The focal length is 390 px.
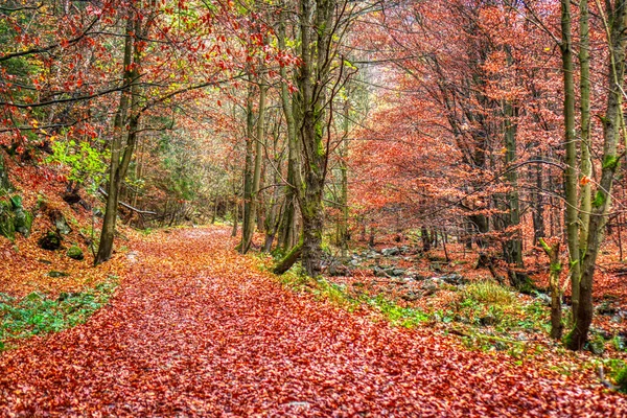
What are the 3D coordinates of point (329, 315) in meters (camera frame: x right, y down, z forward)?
(0.32, 2.09, 7.68)

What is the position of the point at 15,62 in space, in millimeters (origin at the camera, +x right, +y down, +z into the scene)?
(-11220, -5522, 14656)

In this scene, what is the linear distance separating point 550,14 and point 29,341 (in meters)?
15.4

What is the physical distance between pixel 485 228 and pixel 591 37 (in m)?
6.80

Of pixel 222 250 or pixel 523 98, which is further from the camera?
pixel 222 250

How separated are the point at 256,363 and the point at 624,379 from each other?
182 inches

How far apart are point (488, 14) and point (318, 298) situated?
10183 millimetres

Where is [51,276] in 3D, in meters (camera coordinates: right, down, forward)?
(-7.18, 1.85, 10.69)

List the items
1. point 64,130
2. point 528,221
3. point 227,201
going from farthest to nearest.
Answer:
point 227,201 → point 528,221 → point 64,130

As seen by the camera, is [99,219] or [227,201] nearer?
[99,219]

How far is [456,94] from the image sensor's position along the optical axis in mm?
15133

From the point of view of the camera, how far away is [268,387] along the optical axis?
489 centimetres

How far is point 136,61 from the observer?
11.9 m

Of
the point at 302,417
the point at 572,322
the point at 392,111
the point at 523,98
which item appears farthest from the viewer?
the point at 392,111

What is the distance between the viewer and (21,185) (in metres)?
14.5

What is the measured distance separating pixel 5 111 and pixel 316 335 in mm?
6059

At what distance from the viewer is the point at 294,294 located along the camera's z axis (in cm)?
935

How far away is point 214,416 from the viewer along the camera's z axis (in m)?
4.31

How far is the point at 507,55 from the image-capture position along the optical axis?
511 inches

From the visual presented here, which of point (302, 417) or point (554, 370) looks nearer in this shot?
point (302, 417)

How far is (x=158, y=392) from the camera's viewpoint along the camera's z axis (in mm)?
4895

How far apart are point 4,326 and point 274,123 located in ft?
55.6

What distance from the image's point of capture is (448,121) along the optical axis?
15.9 metres
